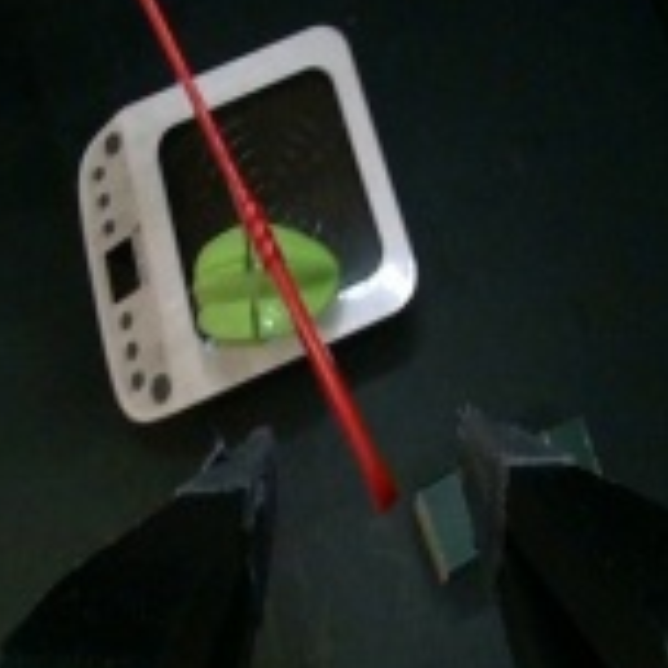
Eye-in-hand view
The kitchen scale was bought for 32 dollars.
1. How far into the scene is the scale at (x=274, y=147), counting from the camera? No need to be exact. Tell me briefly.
406 millimeters.
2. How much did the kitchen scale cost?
The kitchen scale cost 32 dollars.
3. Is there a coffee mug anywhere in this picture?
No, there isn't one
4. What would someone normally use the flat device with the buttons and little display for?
Weighing things, such as ingredients
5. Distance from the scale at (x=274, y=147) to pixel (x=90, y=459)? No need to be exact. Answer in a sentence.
I get 172 millimeters.
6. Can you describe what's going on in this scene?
A white digital scale sits on a dark surface with a rounded, grooved green object on it. A thin red stick crosses the view in front of it, and two dark gripper fingers reach in from the bottom. A small greenish block lies partly hidden by the right finger.
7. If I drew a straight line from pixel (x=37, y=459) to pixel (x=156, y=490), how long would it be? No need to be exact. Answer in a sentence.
I get 73 millimeters.
